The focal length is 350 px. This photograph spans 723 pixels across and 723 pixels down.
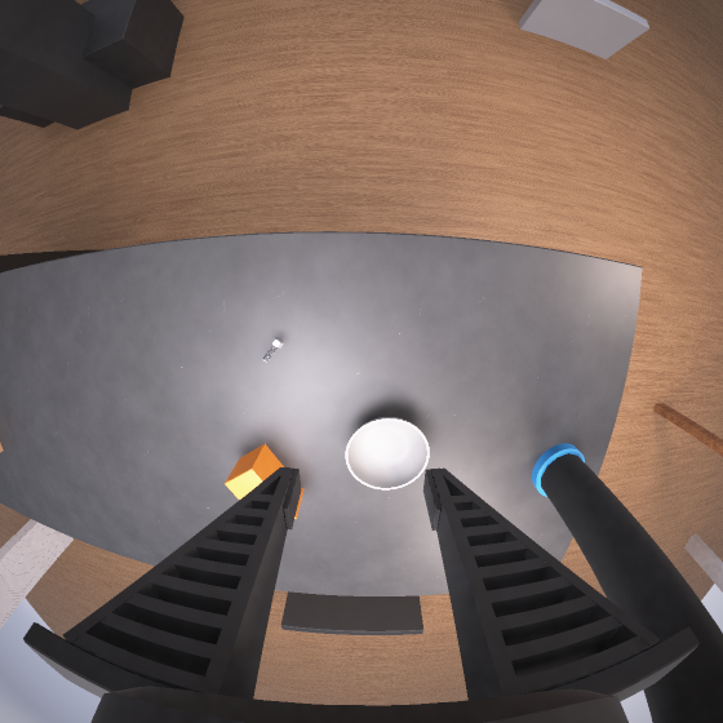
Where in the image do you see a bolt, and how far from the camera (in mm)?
[273, 347], 415 mm

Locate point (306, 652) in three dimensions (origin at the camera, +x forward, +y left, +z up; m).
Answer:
(1.929, 0.409, -2.168)

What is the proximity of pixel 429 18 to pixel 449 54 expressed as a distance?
0.213m

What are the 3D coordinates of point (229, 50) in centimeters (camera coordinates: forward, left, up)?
(94.9, 54.4, 127.6)

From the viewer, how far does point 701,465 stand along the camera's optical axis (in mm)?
1481

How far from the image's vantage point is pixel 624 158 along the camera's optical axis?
1036mm

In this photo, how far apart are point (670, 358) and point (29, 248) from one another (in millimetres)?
3380

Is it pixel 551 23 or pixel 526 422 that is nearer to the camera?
pixel 526 422

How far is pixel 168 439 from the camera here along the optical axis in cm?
46.6

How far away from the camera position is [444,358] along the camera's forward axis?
42.6cm

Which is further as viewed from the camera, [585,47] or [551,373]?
[585,47]

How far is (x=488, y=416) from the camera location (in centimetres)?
44.8

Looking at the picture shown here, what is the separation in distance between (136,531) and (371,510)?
475mm

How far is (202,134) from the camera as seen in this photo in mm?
1060

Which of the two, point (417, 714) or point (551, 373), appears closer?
point (417, 714)

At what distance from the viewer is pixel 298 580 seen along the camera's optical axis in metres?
0.544

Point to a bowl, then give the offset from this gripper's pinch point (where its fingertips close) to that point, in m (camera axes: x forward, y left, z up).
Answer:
[387, 453], offset (0.351, -0.036, -0.086)

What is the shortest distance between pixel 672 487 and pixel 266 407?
2.519 meters

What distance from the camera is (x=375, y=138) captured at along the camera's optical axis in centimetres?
107.7
